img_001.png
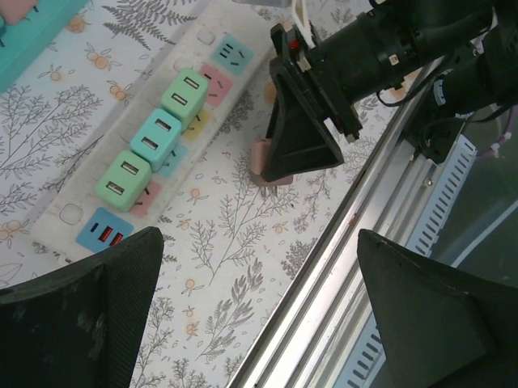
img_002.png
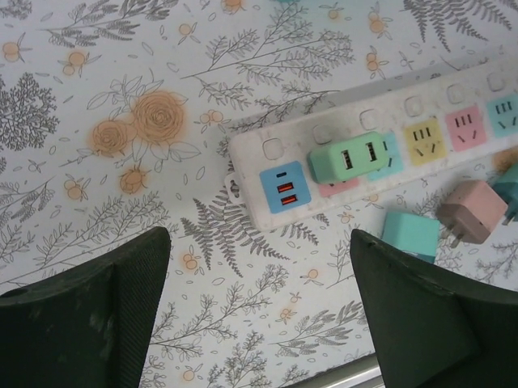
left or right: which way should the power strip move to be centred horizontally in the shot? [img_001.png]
Right
